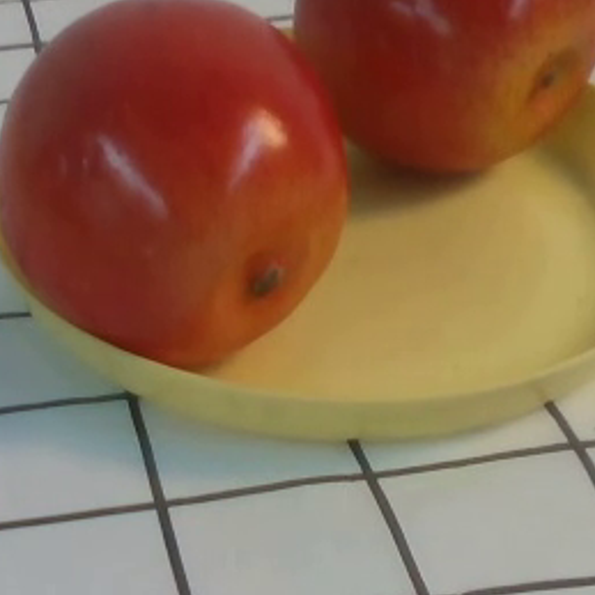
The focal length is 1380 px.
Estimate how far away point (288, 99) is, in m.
0.286
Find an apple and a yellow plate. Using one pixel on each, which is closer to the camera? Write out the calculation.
Apple: at (171, 157), depth ≈ 27.9 cm
Yellow plate: at (472, 297), depth ≈ 34.5 cm
Depths: 27.9 < 34.5
Answer: apple
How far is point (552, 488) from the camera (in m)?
0.296
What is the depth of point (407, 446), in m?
0.307
